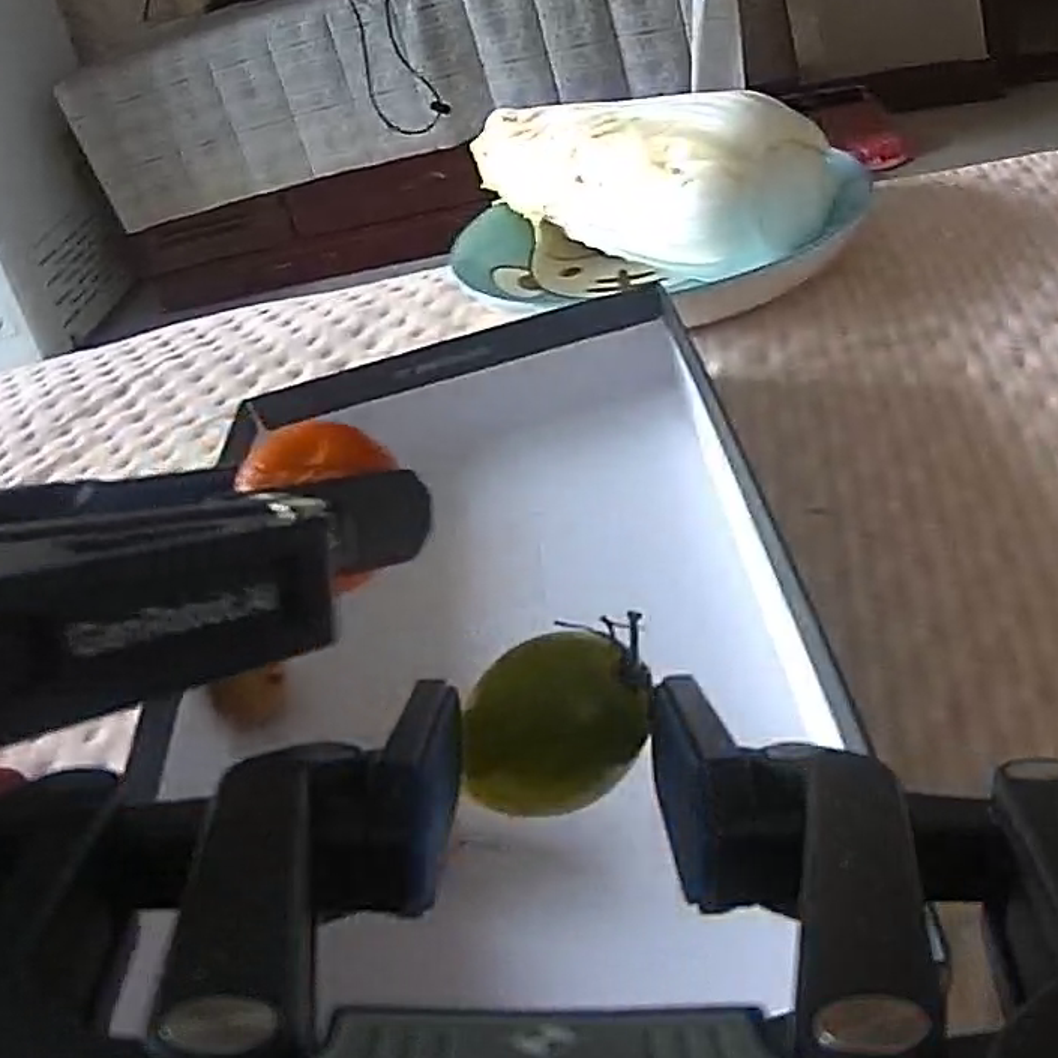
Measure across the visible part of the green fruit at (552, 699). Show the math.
Real size ~ 2.5 cm
Edge pixels: (545, 634), (566, 814)
Apparent size = sqrt((566 - 545)**2 + (814 - 634)**2) = 181 px
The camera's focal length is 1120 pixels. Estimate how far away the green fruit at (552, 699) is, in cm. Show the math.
Distance from the camera = focal length * real size / apparent size = 1120 * 2.5 / 181 = 15.5 cm
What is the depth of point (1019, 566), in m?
0.305
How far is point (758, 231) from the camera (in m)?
0.466
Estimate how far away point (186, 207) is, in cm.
198.1
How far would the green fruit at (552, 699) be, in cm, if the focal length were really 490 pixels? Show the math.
Distance from the camera = focal length * real size / apparent size = 490 * 2.5 / 181 = 6.8 cm
